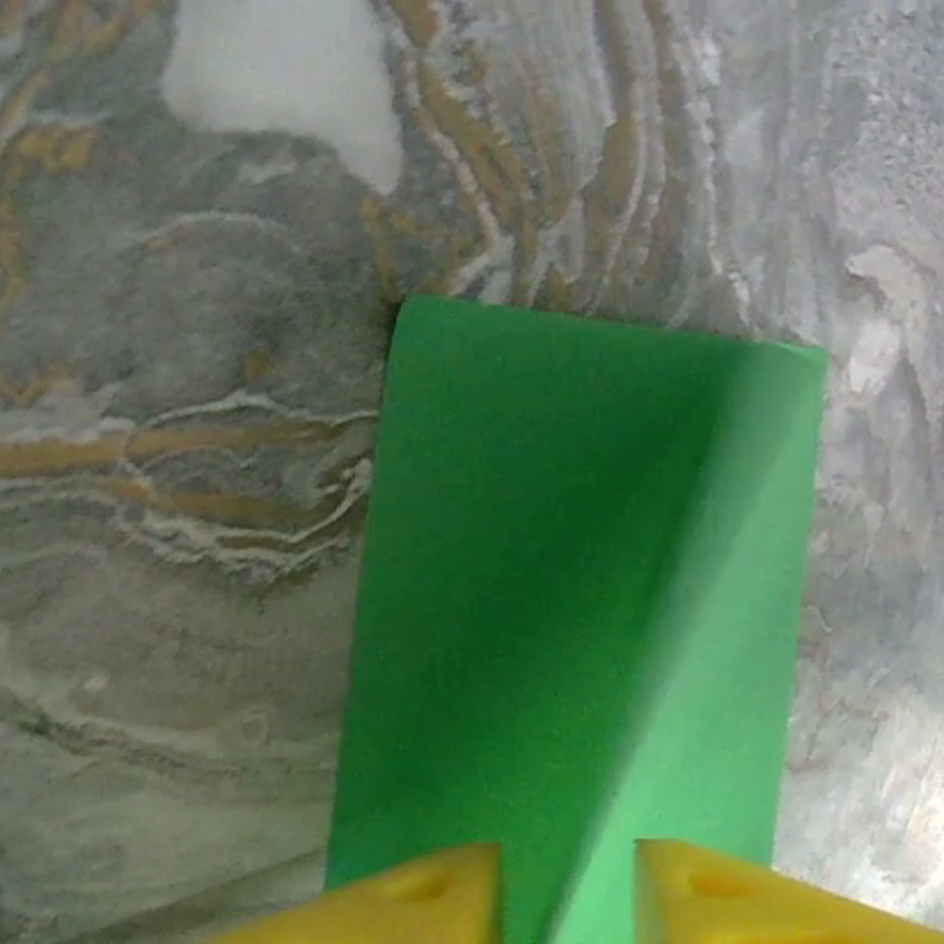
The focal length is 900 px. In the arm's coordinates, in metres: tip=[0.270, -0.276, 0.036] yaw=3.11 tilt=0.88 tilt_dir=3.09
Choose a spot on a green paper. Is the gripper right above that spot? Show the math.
Green paper: pixel (592, 498)
Where the gripper would land: (562, 889)
Error right in the image: about 0.011 m
Error up in the image: about 0.039 m
Image right, in the arm's axes = (cos(yaw), sin(yaw)) = (cos(3.11), sin(3.11)) = (-1.000, 0.032)
Image up, in the arm's axes = (-sin(yaw), cos(yaw)) = (-0.032, -1.000)
Move = error right * image right + error up * image up = 0.011 * (-1.000, 0.032) + 0.039 * (-0.032, -1.000) = (-0.012, -0.039) m
Target = tip + move = (0.270, -0.276) + (-0.012, -0.039) = (0.258, -0.315) m
Distance to move = sqrt((-0.012)^2 + (-0.039)^2) = 0.041 m
Lined up (within 0.02 m)? 0.041 >= 0.02, so no
